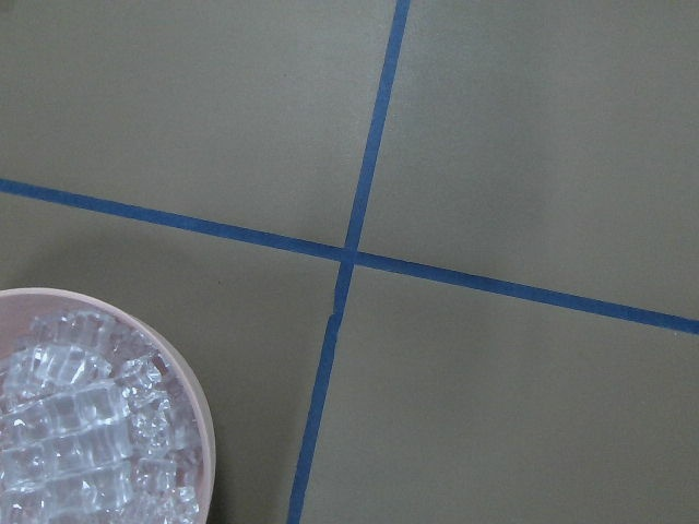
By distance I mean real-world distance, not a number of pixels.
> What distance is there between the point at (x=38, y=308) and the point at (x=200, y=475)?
14.1 cm
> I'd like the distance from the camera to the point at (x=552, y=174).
37.7 cm
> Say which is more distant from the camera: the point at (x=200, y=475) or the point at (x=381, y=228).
the point at (x=381, y=228)
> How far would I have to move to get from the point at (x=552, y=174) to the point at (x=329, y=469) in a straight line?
27.1 cm
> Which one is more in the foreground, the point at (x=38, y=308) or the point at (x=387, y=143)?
the point at (x=38, y=308)
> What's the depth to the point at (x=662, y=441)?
35.8 cm
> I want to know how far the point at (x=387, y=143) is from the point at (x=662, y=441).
29.2 cm
